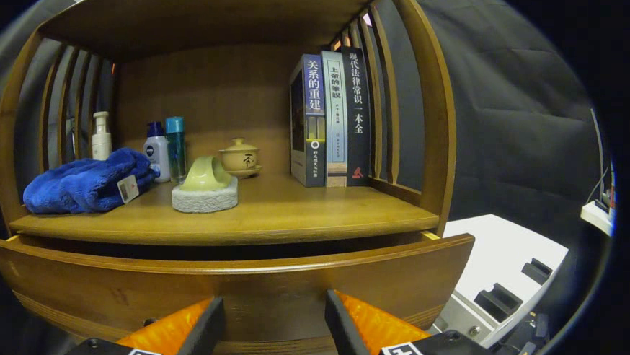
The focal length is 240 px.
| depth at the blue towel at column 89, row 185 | 181mm |
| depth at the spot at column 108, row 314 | 94mm |
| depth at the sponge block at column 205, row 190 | 234mm |
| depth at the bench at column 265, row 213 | 231mm |
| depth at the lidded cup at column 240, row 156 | 435mm |
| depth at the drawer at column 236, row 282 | 117mm |
